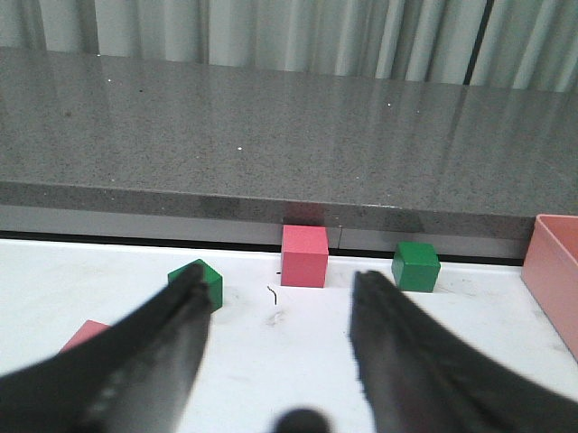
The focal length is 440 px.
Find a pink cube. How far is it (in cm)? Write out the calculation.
Location: (303, 248)
Edge pixels: (303, 286), (306, 227)
Apparent size = √((306 − 303)² + (286 − 227)²) = 59 px
Real size ≈ 8.1 cm
Distance from the camera = focal length × real size ÷ apparent size = 440 × 8.1 ÷ 59 = 60.4 cm
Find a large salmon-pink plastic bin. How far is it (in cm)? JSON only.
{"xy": [551, 263], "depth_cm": 57.5}
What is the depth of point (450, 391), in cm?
7.3
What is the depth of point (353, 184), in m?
0.662
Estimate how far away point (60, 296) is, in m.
0.558
